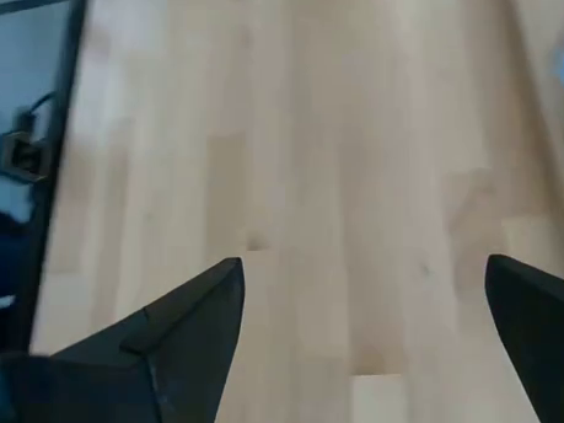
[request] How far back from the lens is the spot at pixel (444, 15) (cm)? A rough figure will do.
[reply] The depth is 41 cm.
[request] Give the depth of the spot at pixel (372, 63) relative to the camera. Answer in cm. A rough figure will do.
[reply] Approximately 42 cm.
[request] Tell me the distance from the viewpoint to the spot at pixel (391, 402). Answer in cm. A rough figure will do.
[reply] 32 cm from the camera.
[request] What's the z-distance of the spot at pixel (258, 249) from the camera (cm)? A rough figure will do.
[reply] I'd estimate 39 cm.
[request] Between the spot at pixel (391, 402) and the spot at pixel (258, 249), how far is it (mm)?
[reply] Estimated: 180 mm.
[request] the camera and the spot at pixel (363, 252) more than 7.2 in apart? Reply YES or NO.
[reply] YES
